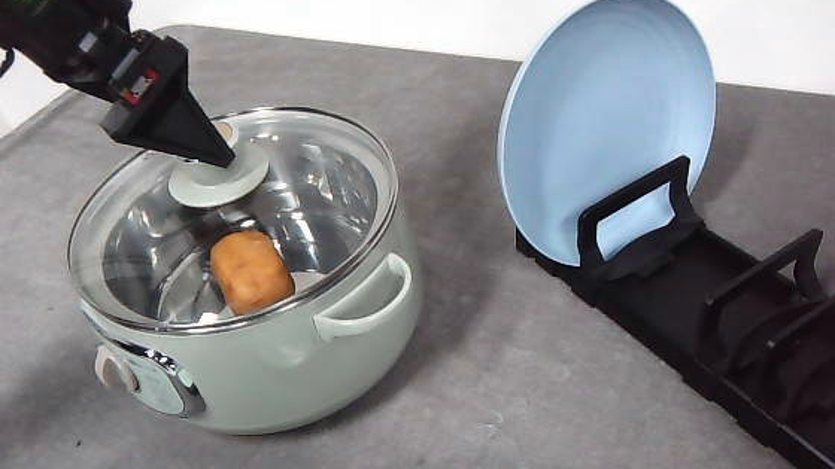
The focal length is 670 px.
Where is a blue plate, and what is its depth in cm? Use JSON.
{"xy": [612, 99], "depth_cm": 52.3}
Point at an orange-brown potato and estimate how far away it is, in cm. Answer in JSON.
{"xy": [254, 277], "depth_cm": 48.9}
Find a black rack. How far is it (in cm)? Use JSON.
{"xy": [747, 331], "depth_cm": 46.9}
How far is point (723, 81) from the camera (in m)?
0.699
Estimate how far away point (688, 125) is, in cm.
54.3
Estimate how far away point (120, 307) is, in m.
0.445
